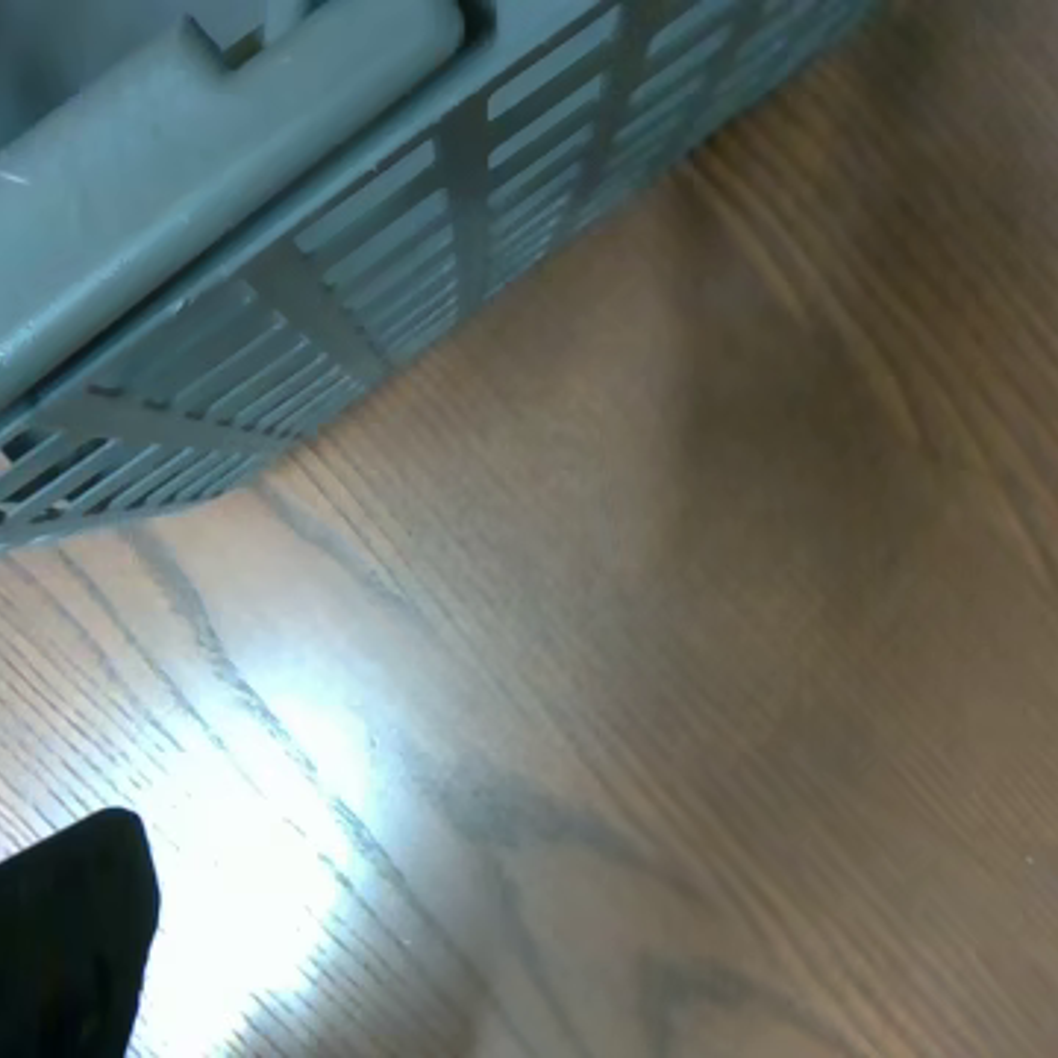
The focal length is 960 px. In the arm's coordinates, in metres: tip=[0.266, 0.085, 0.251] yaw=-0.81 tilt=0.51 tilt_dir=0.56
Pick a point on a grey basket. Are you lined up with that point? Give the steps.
Grey basket: pixel (166, 277)
Where the gripper would land: (524, 652)
Error right in the image ≈ -0.051 m
Error up in the image ≈ 0.065 m
Image right, in the arm's axes = (cos(yaw), sin(yaw)) = (cos(-0.81), sin(-0.81)) = (0.689, -0.724)
Image up, in the arm's axes = (-sin(yaw), cos(yaw)) = (0.724, 0.689)
Move = error right · image right + error up · image up = -0.051 · (0.689, -0.724) + 0.065 · (0.724, 0.689) = (0.012, 0.082) m
Goal = tip + move = (0.266, 0.085) + (0.012, 0.082) = (0.278, 0.167) m
Distance to move = √(0.012² + 0.082²) = 0.083 m
Lined up (within 0.02 m)? 0.083 ≥ 0.02, so no
